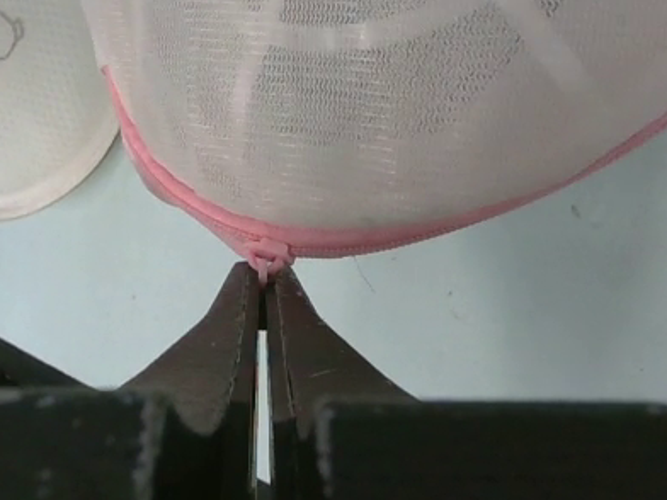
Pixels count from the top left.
Roughly how much farther back than the laundry bag at x=399, y=14 is point x=376, y=291? Round it. Tell me briefly. by 0.14 meters
Point x=300, y=145 is how far from the camera? Round it. Answer in a sentence. I'd estimate 0.12 meters.
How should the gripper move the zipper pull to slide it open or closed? Hold it firmly and follow the zipper's curve.
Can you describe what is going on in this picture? A dark gripper is closed on the zipper pull of a white mesh bag with pink trim. The bag lies on a pale, light-coloured surface. Part of another whitish item with a curved edge shows in the upper left corner.
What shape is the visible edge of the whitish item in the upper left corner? Its visible edge is curved and rounded.
